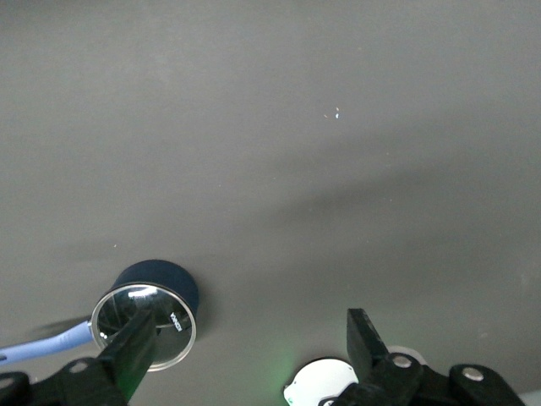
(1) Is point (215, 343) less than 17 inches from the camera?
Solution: No
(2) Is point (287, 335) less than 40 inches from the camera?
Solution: Yes
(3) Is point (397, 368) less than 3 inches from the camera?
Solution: No
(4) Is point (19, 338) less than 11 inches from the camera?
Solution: No
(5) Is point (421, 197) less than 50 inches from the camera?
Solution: Yes
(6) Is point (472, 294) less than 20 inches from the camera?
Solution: No
